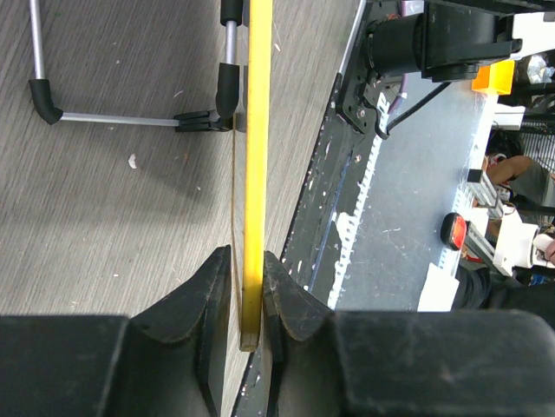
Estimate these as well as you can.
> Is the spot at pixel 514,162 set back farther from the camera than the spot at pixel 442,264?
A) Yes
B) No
A) Yes
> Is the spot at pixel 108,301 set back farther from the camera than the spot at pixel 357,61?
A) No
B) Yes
A) No
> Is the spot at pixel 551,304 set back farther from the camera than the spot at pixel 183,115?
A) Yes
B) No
A) Yes
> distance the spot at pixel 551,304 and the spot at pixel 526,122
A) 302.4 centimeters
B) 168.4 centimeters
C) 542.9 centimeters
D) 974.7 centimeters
A) 302.4 centimeters
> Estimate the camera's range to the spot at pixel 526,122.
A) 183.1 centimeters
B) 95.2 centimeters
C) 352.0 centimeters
C) 352.0 centimeters
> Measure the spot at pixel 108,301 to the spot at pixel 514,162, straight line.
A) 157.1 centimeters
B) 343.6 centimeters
B) 343.6 centimeters
